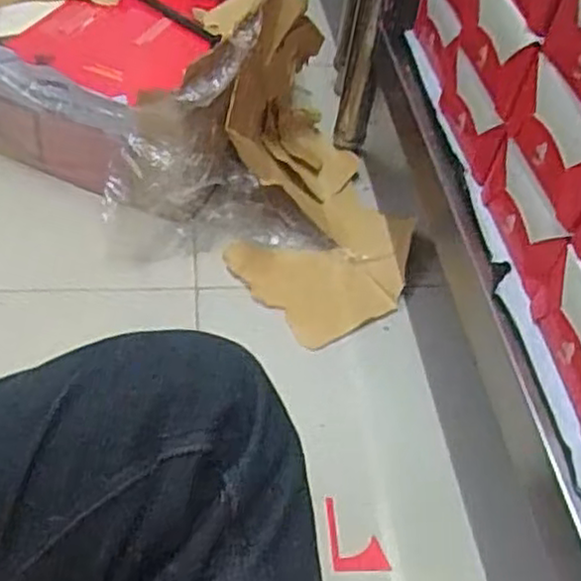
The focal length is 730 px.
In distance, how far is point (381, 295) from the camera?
70.9 centimetres

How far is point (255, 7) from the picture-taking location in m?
0.702

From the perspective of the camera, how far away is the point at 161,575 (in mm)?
388

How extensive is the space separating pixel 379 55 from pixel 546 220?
35.0cm

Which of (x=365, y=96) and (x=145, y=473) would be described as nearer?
(x=145, y=473)

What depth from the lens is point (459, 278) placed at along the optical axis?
704mm

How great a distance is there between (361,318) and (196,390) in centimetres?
31.0

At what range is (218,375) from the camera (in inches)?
16.25

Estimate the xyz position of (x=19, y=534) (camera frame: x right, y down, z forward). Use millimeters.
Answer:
(-146, 132, 391)

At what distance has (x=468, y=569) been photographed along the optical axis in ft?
1.758

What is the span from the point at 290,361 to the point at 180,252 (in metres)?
0.157

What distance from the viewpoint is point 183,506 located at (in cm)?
39.6

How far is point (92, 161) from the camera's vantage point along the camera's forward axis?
70.9 centimetres

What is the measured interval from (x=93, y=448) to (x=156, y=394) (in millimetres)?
45

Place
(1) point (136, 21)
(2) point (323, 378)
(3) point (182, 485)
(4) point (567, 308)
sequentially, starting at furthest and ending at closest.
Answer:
1. (1) point (136, 21)
2. (2) point (323, 378)
3. (4) point (567, 308)
4. (3) point (182, 485)

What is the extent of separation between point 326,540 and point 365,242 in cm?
31.0

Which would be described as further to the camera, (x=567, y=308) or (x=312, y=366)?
(x=312, y=366)

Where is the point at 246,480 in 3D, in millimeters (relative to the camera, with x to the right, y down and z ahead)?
(-24, 104, 400)

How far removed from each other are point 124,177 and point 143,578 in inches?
15.95

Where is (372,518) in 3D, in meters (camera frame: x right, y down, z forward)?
(0.063, 0.175, 0.565)

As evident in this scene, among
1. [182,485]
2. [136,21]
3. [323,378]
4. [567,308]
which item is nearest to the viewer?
[182,485]

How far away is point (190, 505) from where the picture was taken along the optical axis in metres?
0.396

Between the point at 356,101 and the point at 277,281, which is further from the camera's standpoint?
the point at 356,101
